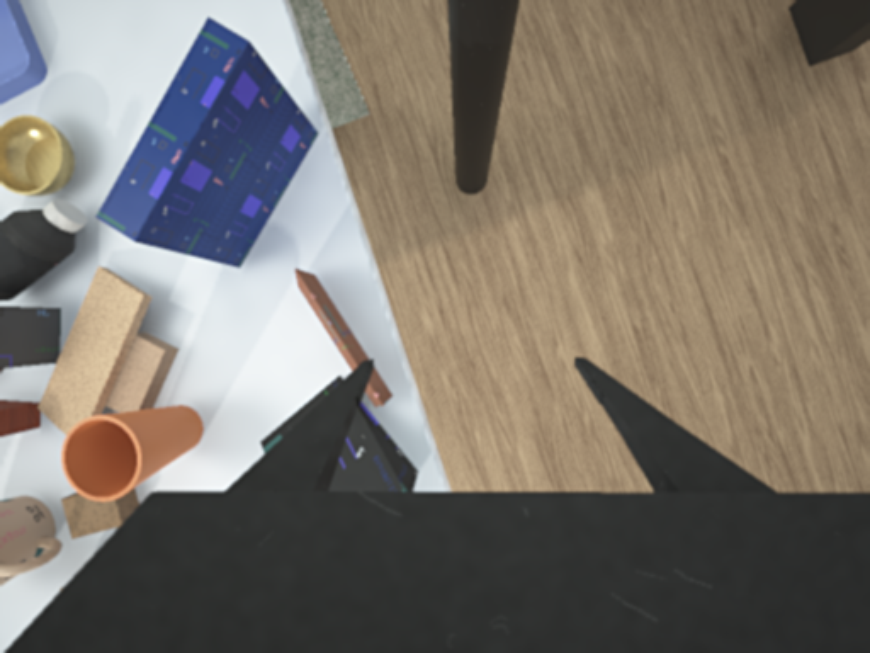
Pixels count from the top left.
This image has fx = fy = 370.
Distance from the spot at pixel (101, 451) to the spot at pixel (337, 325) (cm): 24.3 cm
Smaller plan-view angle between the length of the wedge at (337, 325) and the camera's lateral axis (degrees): 57 deg
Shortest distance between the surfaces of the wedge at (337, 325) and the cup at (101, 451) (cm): 16.4 cm
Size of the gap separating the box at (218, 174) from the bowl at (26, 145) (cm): 16.4 cm
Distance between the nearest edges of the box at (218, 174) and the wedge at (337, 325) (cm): 6.3 cm
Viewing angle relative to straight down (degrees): 4 deg
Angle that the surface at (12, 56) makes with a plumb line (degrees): 90 deg
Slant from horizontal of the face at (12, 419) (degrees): 90 deg
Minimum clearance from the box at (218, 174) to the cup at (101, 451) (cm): 14.8 cm
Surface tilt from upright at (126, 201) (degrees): 90 deg
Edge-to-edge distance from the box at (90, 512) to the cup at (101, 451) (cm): 4.9 cm
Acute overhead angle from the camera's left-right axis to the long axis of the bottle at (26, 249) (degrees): 35 deg
